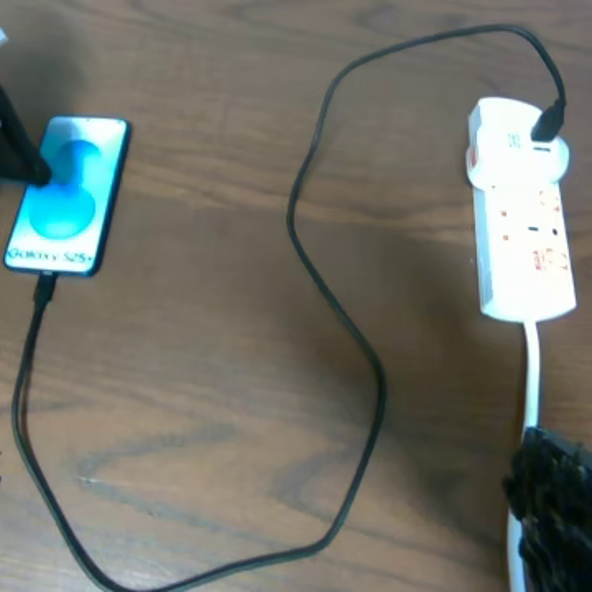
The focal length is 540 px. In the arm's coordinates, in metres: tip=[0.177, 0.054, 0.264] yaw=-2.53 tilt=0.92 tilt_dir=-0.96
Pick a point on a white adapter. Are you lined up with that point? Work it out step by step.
White adapter: at (517, 165)
Where the gripper would land if lowered vertically: (231, 553)
Gap right in the picture ≈ 0.217 m
Gap up in the picture ≈ 0.266 m
Picture right, in the arm's axes = (cos(yaw), sin(yaw)) = (cos(-2.53), sin(-2.53)) = (-0.819, -0.574)
Picture up, in the arm's axes = (-sin(yaw), cos(yaw)) = (0.574, -0.819)
Move = gap right × picture right + gap up × picture up = 0.217 × (-0.819, -0.574) + 0.266 × (0.574, -0.819) = (-0.025, -0.342) m
Goal = tip + move = (0.177, 0.054) + (-0.025, -0.342) = (0.152, -0.288) m
Length of the move = √((-0.025)² + (-0.342)²) = 0.343 m
Lined up (within 0.02 m)? 0.343 ≥ 0.02, so no
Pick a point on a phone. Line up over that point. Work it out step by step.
Phone: at (56, 245)
Where the gripper would land if lowered vertically: (231, 553)
Gap right in the picture ≈ -0.139 m
Gap up in the picture ≈ 0.216 m
Picture right, in the arm's axes = (cos(yaw), sin(yaw)) = (cos(-2.53), sin(-2.53)) = (-0.819, -0.574)
Picture up, in the arm's axes = (-sin(yaw), cos(yaw)) = (0.574, -0.819)
Move = gap right × picture right + gap up × picture up = -0.139 × (-0.819, -0.574) + 0.216 × (0.574, -0.819) = (0.238, -0.097) m
Goal = tip + move = (0.177, 0.054) + (0.238, -0.097) = (0.415, -0.043) m
Length of the move = √(0.238² + (-0.097)²) = 0.257 m
Already lined up (within 0.02 m)? 0.257 ≥ 0.02, so no
